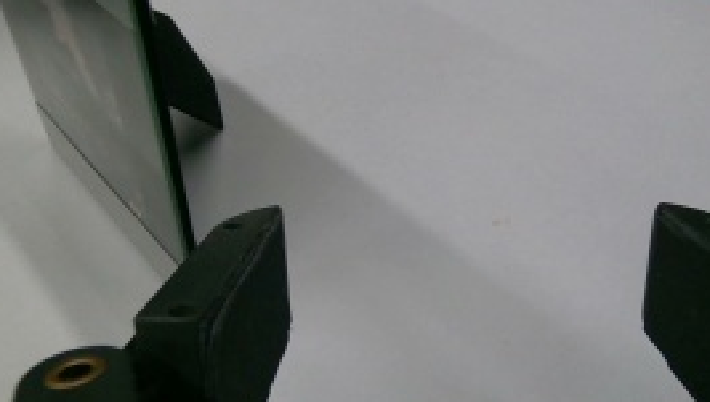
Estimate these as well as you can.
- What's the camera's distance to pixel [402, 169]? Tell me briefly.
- Roughly 28.9 cm.
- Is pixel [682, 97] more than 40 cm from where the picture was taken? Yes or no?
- No.
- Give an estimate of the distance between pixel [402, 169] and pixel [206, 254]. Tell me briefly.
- approx 21.1 cm
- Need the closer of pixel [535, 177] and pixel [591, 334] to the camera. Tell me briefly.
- Going with pixel [591, 334].
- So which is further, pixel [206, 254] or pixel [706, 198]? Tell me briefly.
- pixel [706, 198]
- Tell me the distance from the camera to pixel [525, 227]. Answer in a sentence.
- Pixel [525, 227] sits about 25.8 cm away.
